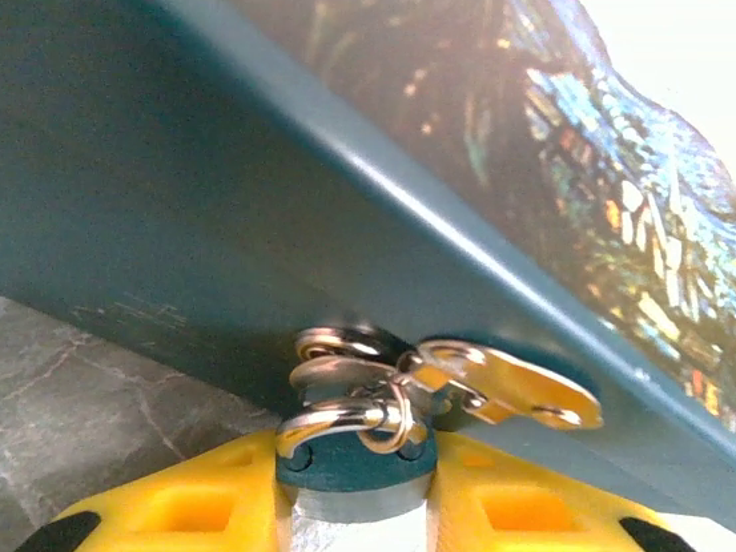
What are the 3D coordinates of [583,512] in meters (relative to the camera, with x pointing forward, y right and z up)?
(0.066, 0.027, -0.030)

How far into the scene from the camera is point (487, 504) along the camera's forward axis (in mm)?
70

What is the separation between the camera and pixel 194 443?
0.093 m

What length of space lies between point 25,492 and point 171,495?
0.078 ft

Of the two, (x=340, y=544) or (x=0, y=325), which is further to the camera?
(x=340, y=544)

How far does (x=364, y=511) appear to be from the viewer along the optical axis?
80 mm

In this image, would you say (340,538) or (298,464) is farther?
(340,538)

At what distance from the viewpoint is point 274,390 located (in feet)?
0.293

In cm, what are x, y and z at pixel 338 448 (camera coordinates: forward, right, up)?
(7.7, -0.4, -2.5)

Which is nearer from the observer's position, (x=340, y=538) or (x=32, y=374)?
(x=32, y=374)

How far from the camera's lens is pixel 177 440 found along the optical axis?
0.298 ft

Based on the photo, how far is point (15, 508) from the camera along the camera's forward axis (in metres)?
0.074

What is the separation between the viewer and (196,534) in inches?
2.36

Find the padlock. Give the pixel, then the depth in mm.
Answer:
(354,467), 76 mm

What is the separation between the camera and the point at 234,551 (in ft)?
0.188

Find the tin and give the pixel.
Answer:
[131, 185]

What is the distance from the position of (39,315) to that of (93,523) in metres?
0.036
